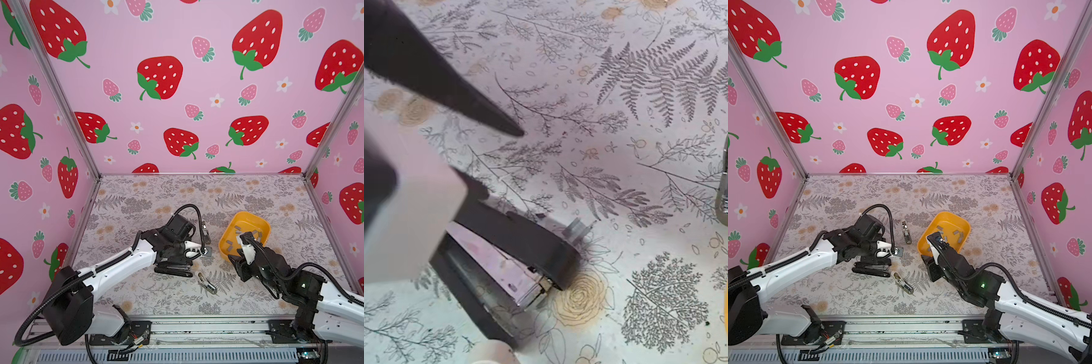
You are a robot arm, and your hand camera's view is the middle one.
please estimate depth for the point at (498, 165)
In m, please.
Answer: around 0.394 metres
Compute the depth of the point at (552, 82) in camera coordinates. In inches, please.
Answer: around 16.8 inches
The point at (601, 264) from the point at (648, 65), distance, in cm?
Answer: around 19.0 centimetres
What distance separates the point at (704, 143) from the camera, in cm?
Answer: around 32.0 centimetres
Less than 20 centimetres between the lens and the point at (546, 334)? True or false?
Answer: false
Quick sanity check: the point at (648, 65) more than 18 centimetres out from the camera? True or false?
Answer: true
